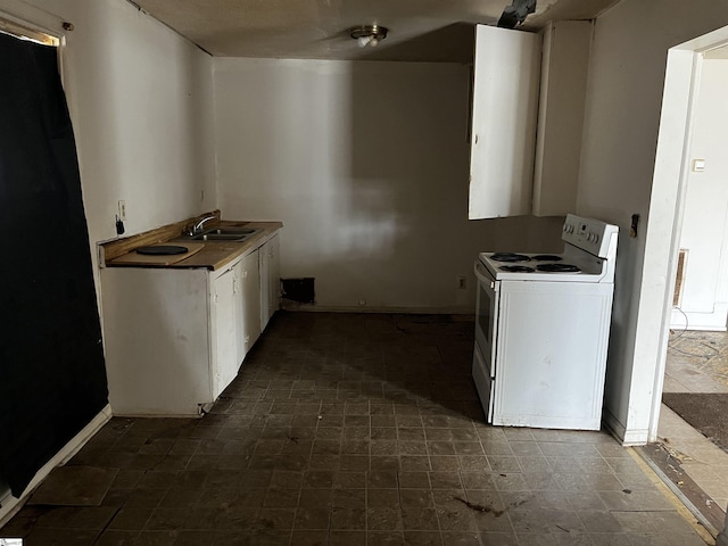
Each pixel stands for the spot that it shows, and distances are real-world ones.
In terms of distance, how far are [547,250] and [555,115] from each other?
3.42 feet

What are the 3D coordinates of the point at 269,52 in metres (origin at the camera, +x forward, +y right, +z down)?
(4.33, -0.80, -1.85)

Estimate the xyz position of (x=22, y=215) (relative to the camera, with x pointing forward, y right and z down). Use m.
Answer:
(1.99, -1.32, -0.22)

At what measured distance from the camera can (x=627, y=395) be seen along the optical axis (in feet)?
8.52

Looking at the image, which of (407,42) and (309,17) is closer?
(309,17)

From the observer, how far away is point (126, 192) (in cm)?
292

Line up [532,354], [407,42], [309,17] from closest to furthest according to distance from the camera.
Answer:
[532,354]
[309,17]
[407,42]

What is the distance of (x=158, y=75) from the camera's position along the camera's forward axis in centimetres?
338

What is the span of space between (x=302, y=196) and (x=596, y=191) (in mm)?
2636

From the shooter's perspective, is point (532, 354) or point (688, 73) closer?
point (688, 73)

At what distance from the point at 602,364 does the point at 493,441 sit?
69 centimetres

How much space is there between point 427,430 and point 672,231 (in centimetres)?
155

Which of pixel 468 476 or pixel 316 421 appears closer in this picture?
pixel 468 476

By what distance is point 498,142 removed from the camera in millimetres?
3223

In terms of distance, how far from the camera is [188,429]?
2707 millimetres

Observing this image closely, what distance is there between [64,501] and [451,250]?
3594mm

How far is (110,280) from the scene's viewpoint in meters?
2.68

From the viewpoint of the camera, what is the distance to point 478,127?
3.15 m

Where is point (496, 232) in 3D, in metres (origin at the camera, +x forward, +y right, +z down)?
(4.77, 1.23, -0.37)

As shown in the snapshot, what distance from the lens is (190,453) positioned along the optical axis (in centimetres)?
248

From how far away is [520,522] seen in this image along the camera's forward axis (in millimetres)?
2021

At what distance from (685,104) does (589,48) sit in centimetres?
94

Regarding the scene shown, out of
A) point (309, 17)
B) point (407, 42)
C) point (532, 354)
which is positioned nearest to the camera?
point (532, 354)
